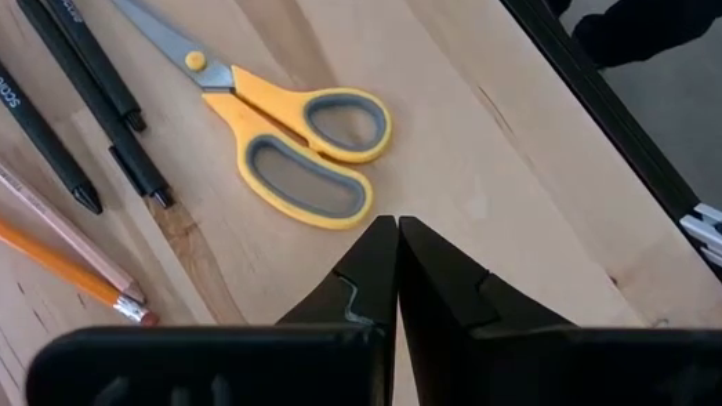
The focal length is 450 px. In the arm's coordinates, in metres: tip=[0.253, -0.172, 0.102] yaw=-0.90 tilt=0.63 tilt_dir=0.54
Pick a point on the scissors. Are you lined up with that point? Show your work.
Scissors: pixel (240, 94)
Going straight down, the gripper lands at: (363, 262)
Offset right in the picture ~ -0.065 m
Offset up in the picture ~ 0.084 m
Picture right, in the arm's axes = (cos(yaw), sin(yaw)) = (cos(-0.90), sin(-0.90)) = (0.622, -0.783)
Picture up, in the arm's axes = (-sin(yaw), cos(yaw)) = (0.783, 0.622)
Move = offset right * picture right + offset up * picture up = -0.065 * (0.622, -0.783) + 0.084 * (0.783, 0.622) = (0.025, 0.103) m
New position = tip + move = (0.253, -0.172) + (0.025, 0.103) = (0.278, -0.069) m
Distance to move = sqrt(0.025**2 + 0.103**2) = 0.106 m
Lined up (within 0.02 m)? 0.106 >= 0.02, so no
